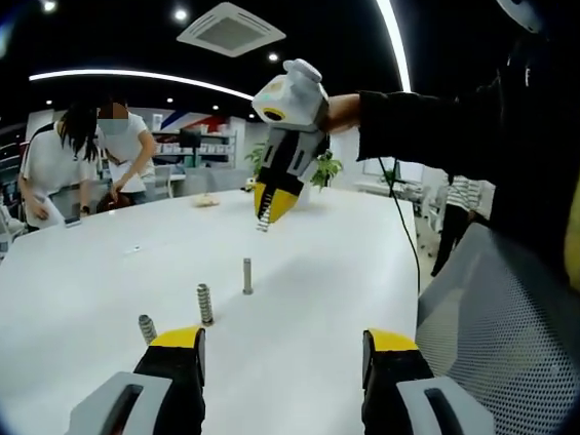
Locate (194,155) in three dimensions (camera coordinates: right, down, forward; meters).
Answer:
(-1.936, -1.290, 4.007)

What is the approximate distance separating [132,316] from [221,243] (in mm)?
313

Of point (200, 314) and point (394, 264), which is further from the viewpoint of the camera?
point (394, 264)

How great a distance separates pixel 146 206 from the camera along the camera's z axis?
0.91 meters

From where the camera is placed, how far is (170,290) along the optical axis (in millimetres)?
302

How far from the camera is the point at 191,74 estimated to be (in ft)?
10.96

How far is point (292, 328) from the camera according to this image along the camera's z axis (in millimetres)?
251

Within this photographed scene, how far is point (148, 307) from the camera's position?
0.821ft

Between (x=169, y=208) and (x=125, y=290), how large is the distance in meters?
0.68

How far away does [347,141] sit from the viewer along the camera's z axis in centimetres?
549.7

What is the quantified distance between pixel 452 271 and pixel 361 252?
25.7 centimetres

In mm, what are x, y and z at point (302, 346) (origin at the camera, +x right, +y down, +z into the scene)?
(15, 150, 222)

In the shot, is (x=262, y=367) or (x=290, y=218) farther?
(x=290, y=218)

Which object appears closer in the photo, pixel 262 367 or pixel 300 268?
pixel 262 367

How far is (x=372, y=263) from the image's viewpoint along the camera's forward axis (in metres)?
0.46

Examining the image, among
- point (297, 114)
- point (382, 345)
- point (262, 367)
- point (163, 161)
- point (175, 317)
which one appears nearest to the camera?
point (382, 345)

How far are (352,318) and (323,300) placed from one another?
59mm

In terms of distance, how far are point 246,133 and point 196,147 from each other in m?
3.21

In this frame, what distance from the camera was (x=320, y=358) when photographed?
7.99 inches

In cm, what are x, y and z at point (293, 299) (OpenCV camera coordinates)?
(0.5, 12.6, 31.8)

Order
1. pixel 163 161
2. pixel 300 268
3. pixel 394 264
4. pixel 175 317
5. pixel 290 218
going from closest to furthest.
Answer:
pixel 175 317
pixel 300 268
pixel 394 264
pixel 290 218
pixel 163 161

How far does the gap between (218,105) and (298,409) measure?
695.0 centimetres

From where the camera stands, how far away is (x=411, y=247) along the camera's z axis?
57.4cm
